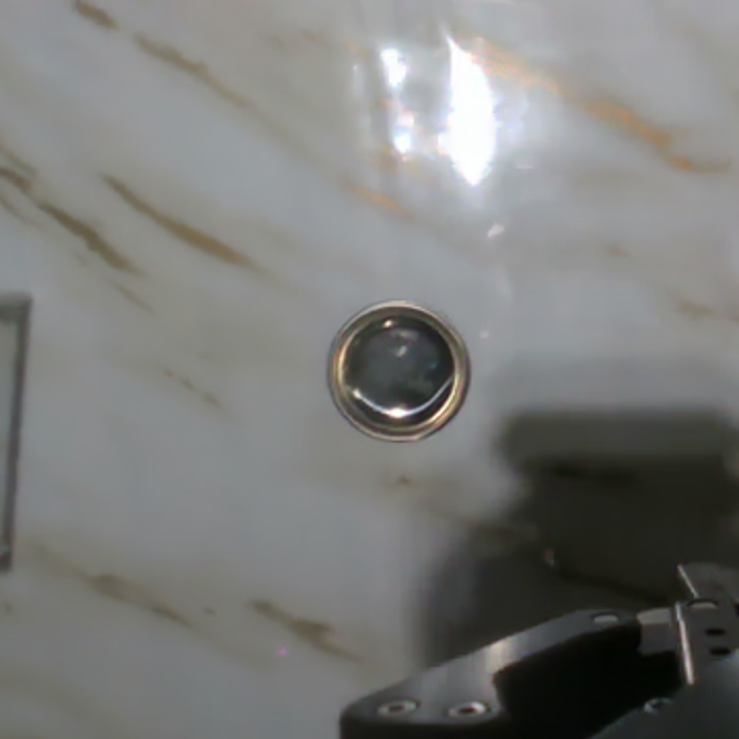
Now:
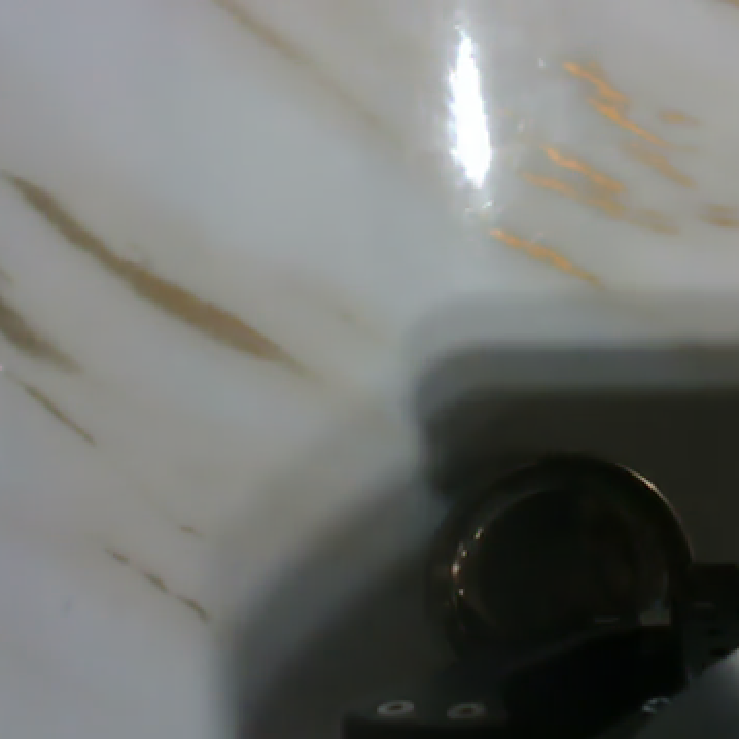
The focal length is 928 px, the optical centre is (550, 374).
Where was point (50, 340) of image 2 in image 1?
[127, 261]
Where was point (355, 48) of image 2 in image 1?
[272, 102]
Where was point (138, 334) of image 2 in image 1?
[172, 255]
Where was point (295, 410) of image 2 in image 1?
[255, 291]
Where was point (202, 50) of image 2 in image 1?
[195, 108]
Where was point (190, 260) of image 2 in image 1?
[195, 215]
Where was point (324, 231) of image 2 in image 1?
[263, 196]
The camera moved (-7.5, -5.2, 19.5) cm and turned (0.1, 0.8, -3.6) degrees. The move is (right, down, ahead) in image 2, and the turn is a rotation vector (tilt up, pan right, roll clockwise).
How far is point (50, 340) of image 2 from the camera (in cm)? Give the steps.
Same point in image 1: (127, 261)
Lens distortion: small
Corrected for the turn = (127, 261) rotated by (-0.1, -0.8, 3.6) degrees = (119, 235)
Shift in y = 235 − 340 = -105 px
Pixels from centre = 235 − 374 = -139 px
Depth = (focal length × move down − pixels from centre × move ahead) / shift = (928 × (-5.2) − (-139) × 19.5) / (-105) = (-4825.6 − (-2710.5)) / (-105) = -2115.1 / (-105) = 20.1 cm
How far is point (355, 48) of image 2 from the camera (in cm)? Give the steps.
Same point in image 1: (272, 102)
Lens distortion: small
Corrected for the turn = (272, 102) rotated by (-0.1, -0.8, 3.6) degrees = (276, 85)
Shift in x = 276 − 355 = -79 px
Pixels from centre = 276 − 550 = -274 px
Depth = (focal length × move right − pixels from centre × move ahead) / shift = (928 × (-7.5) − (-274) × 19.5) / (-79) = (-6960 − (-5343)) / (-79) = -1617 / (-79) = 20.5 cm
